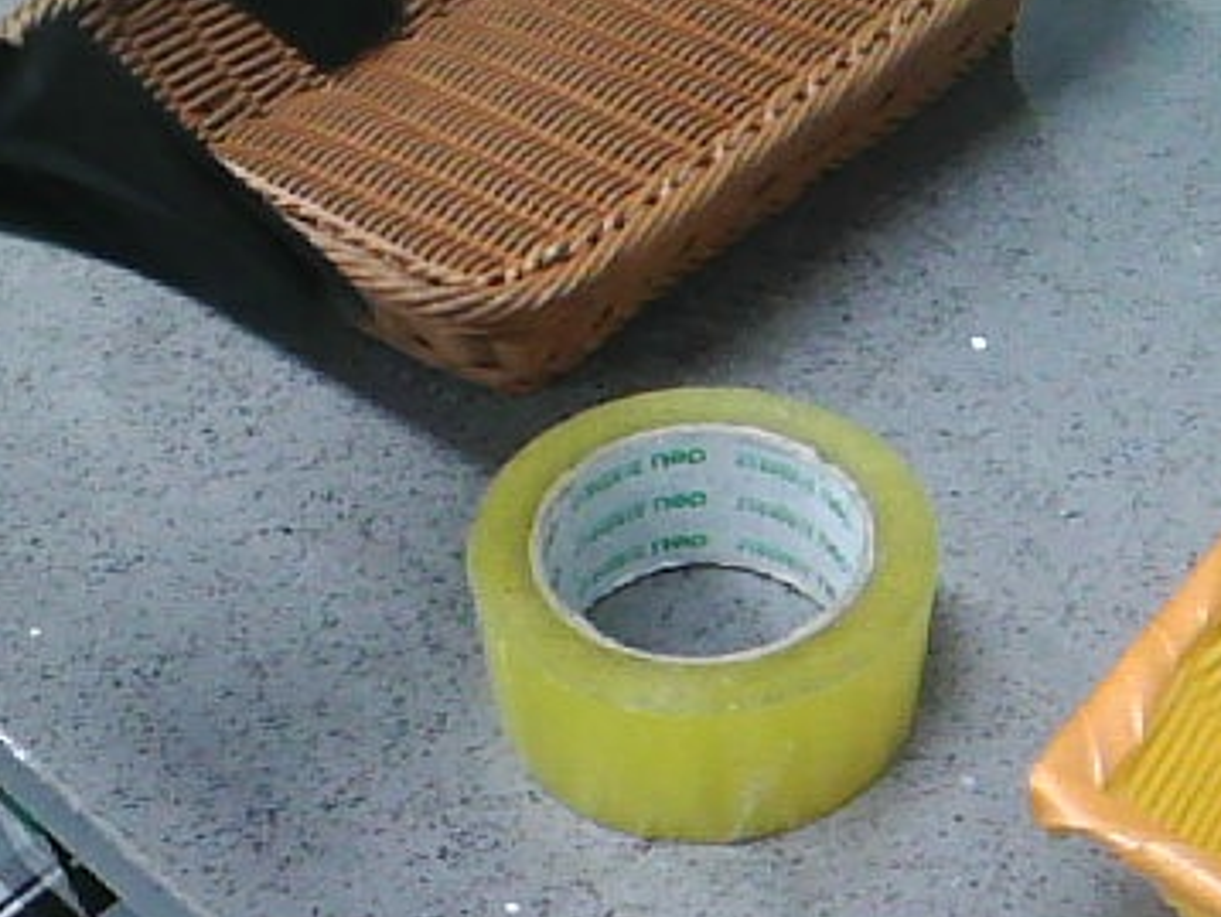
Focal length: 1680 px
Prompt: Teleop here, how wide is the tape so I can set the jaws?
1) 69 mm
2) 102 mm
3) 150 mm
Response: 2) 102 mm

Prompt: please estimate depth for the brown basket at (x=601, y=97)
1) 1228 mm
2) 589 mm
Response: 2) 589 mm

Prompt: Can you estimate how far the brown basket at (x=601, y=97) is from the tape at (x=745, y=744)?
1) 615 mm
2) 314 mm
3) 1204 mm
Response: 2) 314 mm

